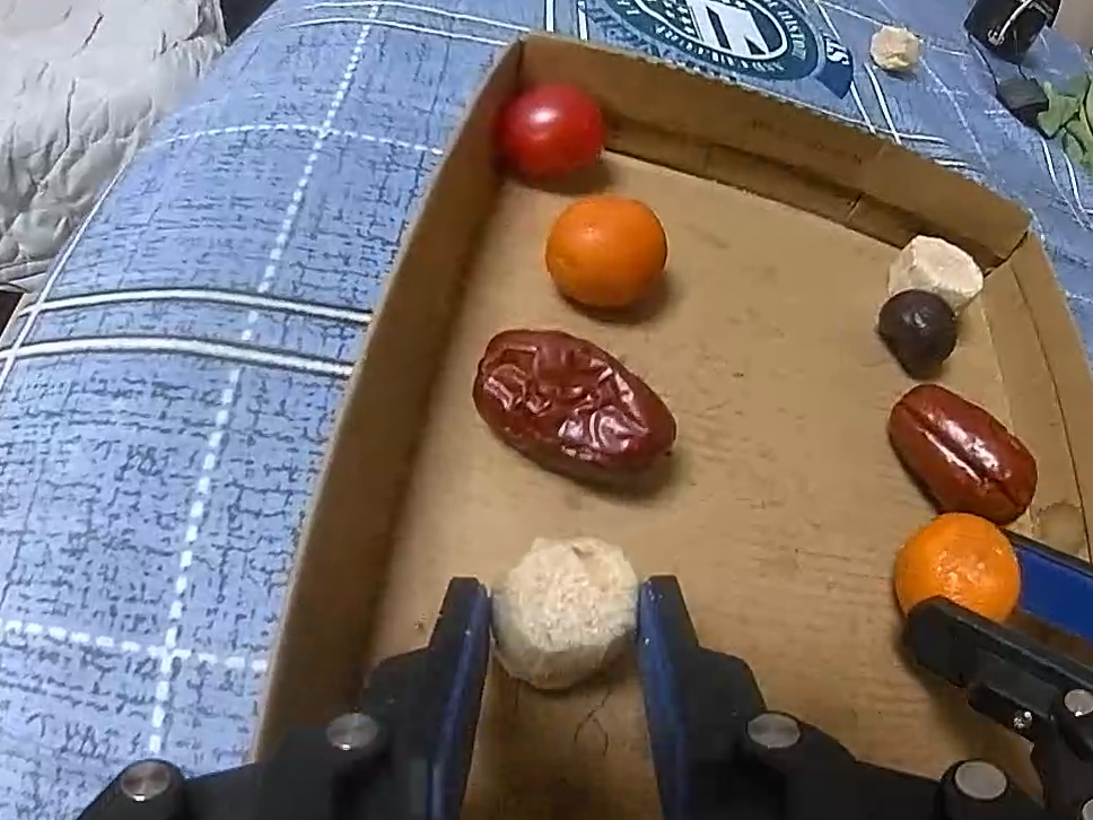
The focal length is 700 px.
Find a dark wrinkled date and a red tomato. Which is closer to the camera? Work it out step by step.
Dark wrinkled date: at (553, 397), depth: about 14.0 cm
Red tomato: at (553, 131), depth: about 18.7 cm
Depths: 14.0 < 18.7
Closer to the camera: dark wrinkled date
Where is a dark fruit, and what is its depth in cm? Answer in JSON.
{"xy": [917, 325], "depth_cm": 18.7}
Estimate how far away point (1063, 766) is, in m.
0.089
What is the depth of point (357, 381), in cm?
12.0
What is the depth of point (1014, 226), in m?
0.210
